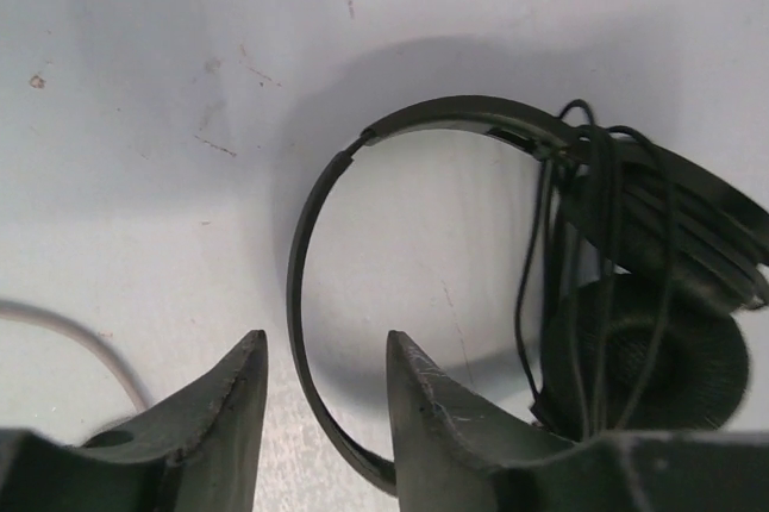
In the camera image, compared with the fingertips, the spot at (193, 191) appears higher.
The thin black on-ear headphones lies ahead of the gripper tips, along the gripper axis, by 0.014 m.
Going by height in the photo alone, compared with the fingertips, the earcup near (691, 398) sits lower.
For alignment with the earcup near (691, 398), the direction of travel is right.
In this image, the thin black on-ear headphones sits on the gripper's right.
